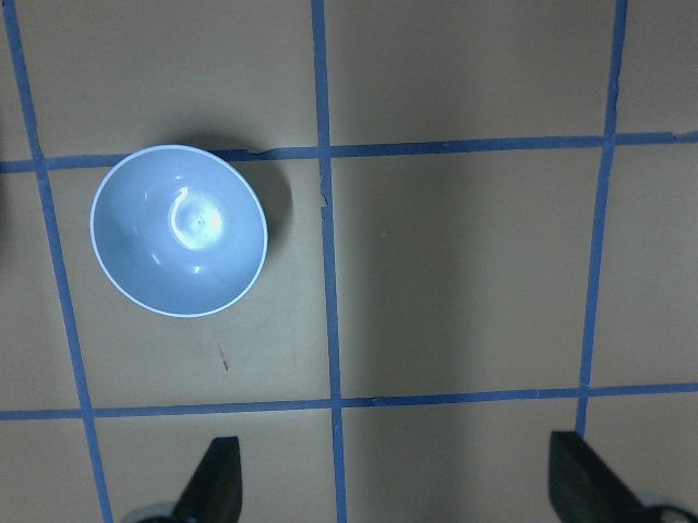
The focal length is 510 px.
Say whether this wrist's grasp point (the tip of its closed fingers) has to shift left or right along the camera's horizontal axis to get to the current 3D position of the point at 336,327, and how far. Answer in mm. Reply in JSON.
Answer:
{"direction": "left", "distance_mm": 27}

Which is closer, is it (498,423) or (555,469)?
(555,469)

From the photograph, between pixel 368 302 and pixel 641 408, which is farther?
pixel 641 408

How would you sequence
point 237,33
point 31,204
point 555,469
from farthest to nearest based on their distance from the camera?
1. point 31,204
2. point 237,33
3. point 555,469

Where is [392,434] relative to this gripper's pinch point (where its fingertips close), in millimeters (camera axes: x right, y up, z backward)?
(27, -112, -342)

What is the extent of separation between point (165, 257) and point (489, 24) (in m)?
0.332

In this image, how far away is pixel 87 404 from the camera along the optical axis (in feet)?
1.602

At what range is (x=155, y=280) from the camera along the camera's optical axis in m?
0.427

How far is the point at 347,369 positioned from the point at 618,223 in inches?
11.00

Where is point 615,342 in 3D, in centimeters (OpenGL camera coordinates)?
(25.0, -7.5, -47.9)

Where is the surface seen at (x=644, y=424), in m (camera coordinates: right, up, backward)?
(0.292, -0.161, -0.504)

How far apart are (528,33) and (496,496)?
1.454 feet

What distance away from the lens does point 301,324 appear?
471 mm

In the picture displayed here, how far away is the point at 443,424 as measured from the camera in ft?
1.640

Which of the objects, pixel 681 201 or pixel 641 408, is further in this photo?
pixel 641 408

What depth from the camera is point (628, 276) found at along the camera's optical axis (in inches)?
18.18

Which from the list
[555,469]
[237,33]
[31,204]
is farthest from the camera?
[31,204]

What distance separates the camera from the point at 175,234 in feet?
1.447

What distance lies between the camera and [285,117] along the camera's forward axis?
1.382ft

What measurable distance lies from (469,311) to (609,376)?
0.511ft

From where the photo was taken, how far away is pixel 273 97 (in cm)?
41.7

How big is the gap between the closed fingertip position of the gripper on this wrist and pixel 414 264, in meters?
0.304

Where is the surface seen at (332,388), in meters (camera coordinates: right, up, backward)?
(-0.019, -0.121, -0.488)

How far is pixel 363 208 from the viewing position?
0.442 meters

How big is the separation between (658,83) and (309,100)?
0.289 meters

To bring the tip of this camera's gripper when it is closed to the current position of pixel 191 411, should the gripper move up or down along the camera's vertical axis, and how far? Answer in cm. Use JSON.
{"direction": "down", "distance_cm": 8.7}

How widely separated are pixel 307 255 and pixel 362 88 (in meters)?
0.150
